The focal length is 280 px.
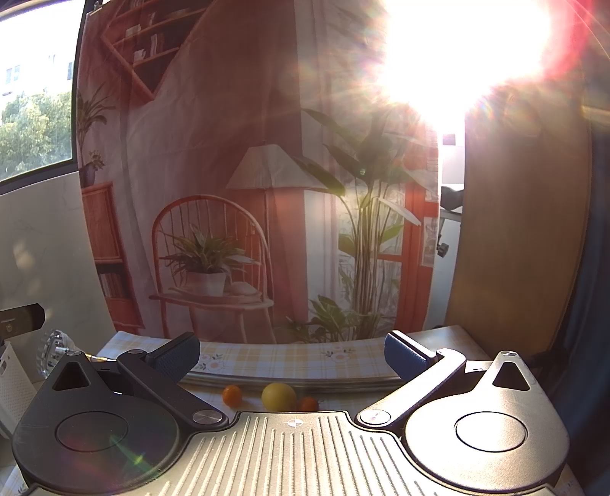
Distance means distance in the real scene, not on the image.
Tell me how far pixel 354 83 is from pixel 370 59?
0.307 ft

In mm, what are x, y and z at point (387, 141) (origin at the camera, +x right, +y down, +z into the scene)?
(255, -343, 698)

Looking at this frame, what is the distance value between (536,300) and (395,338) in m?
0.524

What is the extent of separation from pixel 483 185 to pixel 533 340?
35.7 centimetres

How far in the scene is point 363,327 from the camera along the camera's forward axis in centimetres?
90.3

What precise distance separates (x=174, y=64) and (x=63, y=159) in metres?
0.917

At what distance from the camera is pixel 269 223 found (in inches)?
32.60

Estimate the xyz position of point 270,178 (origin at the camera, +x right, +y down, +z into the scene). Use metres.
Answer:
(-0.066, -0.249, 0.775)

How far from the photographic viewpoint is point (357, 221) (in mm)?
790

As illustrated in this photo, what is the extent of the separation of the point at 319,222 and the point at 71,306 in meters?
1.268

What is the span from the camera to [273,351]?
0.631 meters

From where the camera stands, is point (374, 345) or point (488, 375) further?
point (374, 345)

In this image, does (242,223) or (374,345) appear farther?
(242,223)

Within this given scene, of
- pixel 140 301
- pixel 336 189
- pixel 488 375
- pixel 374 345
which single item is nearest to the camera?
pixel 488 375

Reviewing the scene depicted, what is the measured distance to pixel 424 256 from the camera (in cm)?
79.4

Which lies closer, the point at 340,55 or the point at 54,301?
the point at 340,55

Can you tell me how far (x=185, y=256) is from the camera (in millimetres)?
903

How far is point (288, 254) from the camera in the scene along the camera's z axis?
2.814ft

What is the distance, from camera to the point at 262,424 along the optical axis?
0.057 m

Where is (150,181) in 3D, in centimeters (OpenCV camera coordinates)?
(-46.3, -27.9, 81.5)

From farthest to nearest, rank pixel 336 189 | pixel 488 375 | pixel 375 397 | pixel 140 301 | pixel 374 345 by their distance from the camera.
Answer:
pixel 140 301 > pixel 336 189 > pixel 374 345 > pixel 375 397 > pixel 488 375

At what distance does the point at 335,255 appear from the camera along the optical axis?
839 millimetres

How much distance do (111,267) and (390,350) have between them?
1129 mm
